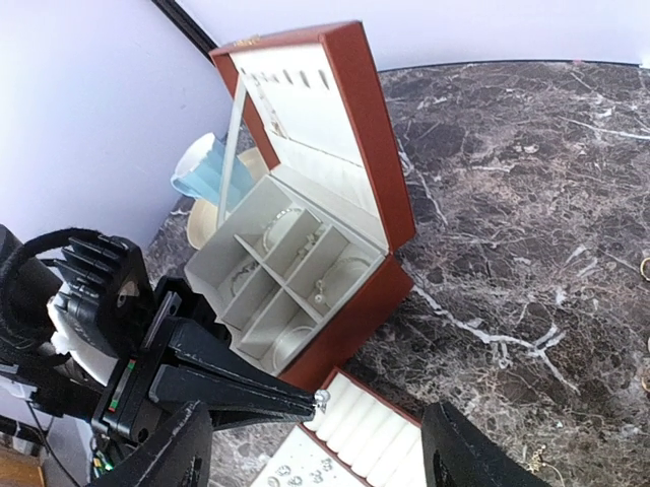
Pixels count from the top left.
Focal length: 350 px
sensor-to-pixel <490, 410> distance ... 21.6 cm
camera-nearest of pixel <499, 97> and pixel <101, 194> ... Pixel <499, 97>
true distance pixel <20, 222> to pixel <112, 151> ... 24.6 cm
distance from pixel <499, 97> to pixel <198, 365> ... 42.7 cm
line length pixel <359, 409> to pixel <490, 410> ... 10.2 cm
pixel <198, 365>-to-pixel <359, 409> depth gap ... 9.5 cm
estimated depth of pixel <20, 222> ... 51.7 cm
